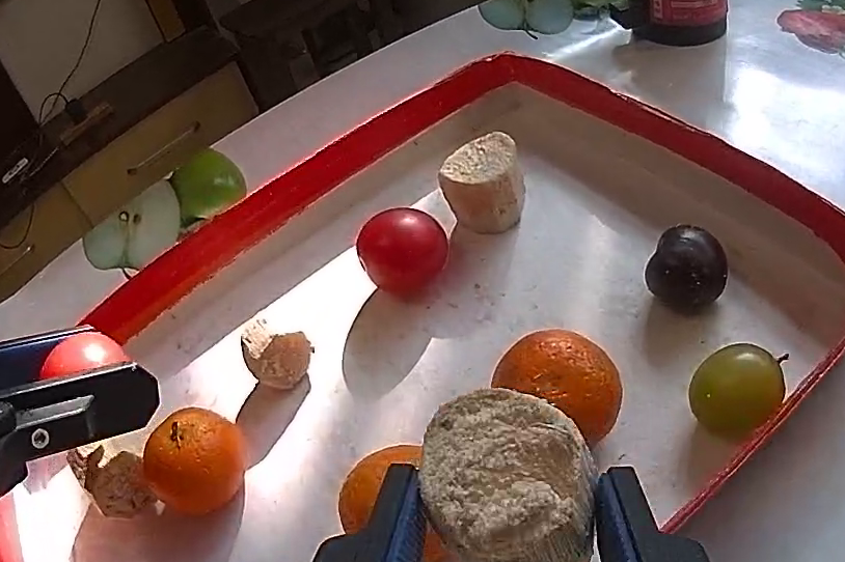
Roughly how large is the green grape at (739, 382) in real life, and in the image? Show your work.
True size ≈ 2.7 cm
Opposite edges: (715, 433), (758, 346)
Apparent size = √((758 − 715)² + (433 − 346)²) = 97 px
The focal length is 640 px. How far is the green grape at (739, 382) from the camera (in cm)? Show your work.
Depth = focal length × true size / apparent size = 640 × 2.7 / 97 = 17.8 cm
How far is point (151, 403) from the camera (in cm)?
15.5
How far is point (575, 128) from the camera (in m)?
0.277
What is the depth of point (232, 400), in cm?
22.2
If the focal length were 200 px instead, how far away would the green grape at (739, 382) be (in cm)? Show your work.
Depth = focal length × true size / apparent size = 200 × 2.7 / 97 = 5.6 cm
